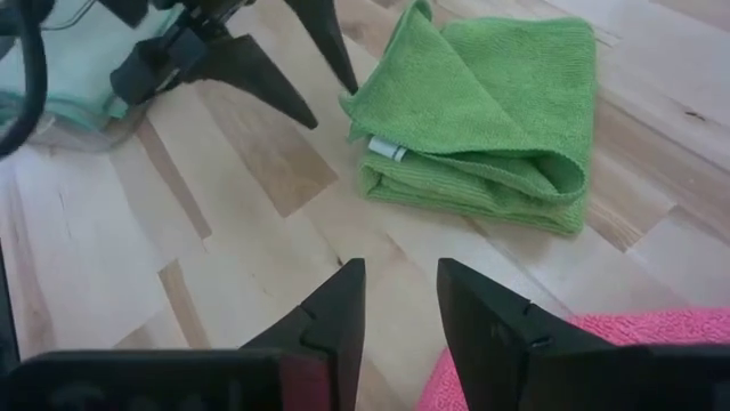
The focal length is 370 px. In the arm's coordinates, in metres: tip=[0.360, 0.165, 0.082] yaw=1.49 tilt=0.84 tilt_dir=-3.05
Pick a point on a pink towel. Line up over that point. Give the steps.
Pink towel: at (686, 325)
Spot straight below the gripper: (419, 324)
Error right in the image ~ 0.116 m
Error up in the image ~ -0.007 m
Image right, in the arm's axes = (cos(yaw), sin(yaw)) = (cos(1.49), sin(1.49)) = (0.081, 0.997)
Image up, in the arm's axes = (-sin(yaw), cos(yaw)) = (-0.997, 0.081)
Move = error right * image right + error up * image up = 0.116 * (0.081, 0.997) + (-0.007) * (-0.997, 0.081) = (0.016, 0.115) m
Target = tip + move = (0.360, 0.165) + (0.016, 0.115) = (0.376, 0.280) m
Distance to move = sqrt(0.016**2 + 0.115**2) = 0.116 m
Lined up to begin with (within 0.02 m)? 0.116 >= 0.02, so no
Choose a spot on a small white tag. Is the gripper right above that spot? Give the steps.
Small white tag: at (386, 148)
Spot straight below the gripper: (419, 324)
Error right in the image ~ -0.011 m
Error up in the image ~ 0.089 m
Image right, in the arm's axes = (cos(yaw), sin(yaw)) = (cos(1.49), sin(1.49)) = (0.081, 0.997)
Image up, in the arm's axes = (-sin(yaw), cos(yaw)) = (-0.997, 0.081)
Move = error right * image right + error up * image up = -0.011 * (0.081, 0.997) + 0.089 * (-0.997, 0.081) = (-0.090, -0.004) m
Target = tip + move = (0.360, 0.165) + (-0.090, -0.004) = (0.270, 0.161) m
Distance to move = sqrt((-0.090)**2 + (-0.004)**2) = 0.090 m
Lined up (within 0.02 m)? 0.090 >= 0.02, so no
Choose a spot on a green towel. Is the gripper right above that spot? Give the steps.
Green towel: at (475, 96)
Spot straight below the gripper: (419, 324)
Error right in the image ~ 0.043 m
Error up in the image ~ 0.127 m
Image right, in the arm's axes = (cos(yaw), sin(yaw)) = (cos(1.49), sin(1.49)) = (0.081, 0.997)
Image up, in the arm's axes = (-sin(yaw), cos(yaw)) = (-0.997, 0.081)
Move = error right * image right + error up * image up = 0.043 * (0.081, 0.997) + 0.127 * (-0.997, 0.081) = (-0.123, 0.053) m
Target = tip + move = (0.360, 0.165) + (-0.123, 0.053) = (0.237, 0.218) m
Distance to move = sqrt((-0.123)**2 + 0.053**2) = 0.134 m
Lined up (within 0.02 m)? 0.134 >= 0.02, so no
